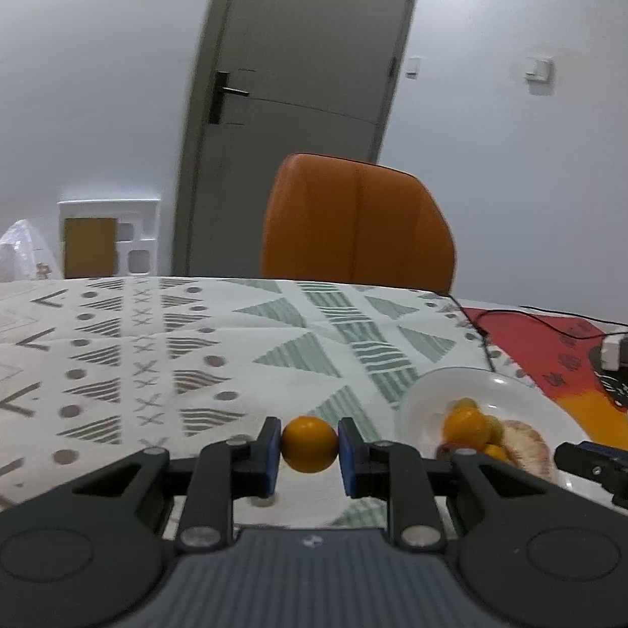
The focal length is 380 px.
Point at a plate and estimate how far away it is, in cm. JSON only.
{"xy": [504, 397], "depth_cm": 32.9}
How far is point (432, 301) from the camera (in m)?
0.565
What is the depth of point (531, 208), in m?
0.916
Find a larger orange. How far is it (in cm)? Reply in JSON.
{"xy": [308, 438], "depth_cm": 12.5}
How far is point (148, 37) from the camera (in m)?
1.041
